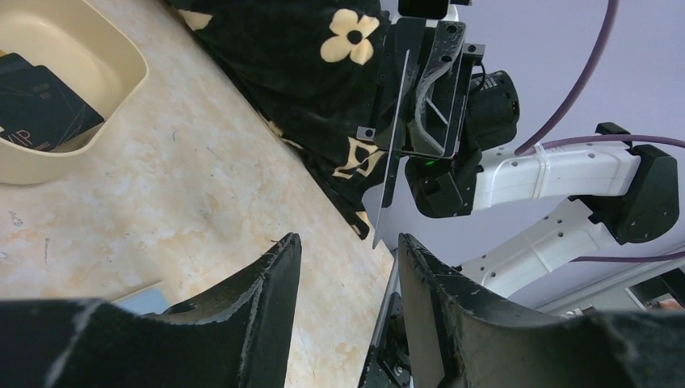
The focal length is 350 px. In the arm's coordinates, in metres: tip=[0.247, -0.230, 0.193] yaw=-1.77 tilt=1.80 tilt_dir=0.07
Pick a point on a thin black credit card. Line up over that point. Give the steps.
Thin black credit card: pixel (20, 62)
Going straight down, the gripper lands: below the picture
Offset right in the picture ~ -0.189 m
Offset up in the picture ~ 0.138 m
Picture right, in the arm's axes = (cos(yaw), sin(yaw)) = (cos(-1.77), sin(-1.77)) = (-0.198, -0.980)
Picture up, in the arm's axes = (-sin(yaw), cos(yaw)) = (0.980, -0.198)
Move = offset right * picture right + offset up * picture up = -0.189 * (-0.198, -0.980) + 0.138 * (0.980, -0.198) = (0.173, 0.158) m
New position = tip + move = (0.247, -0.230) + (0.173, 0.158) = (0.420, -0.072) m
Distance to move = sqrt(0.173**2 + 0.158**2) = 0.234 m
Lined up before the move (within 0.02 m)? 0.234 >= 0.02, so no
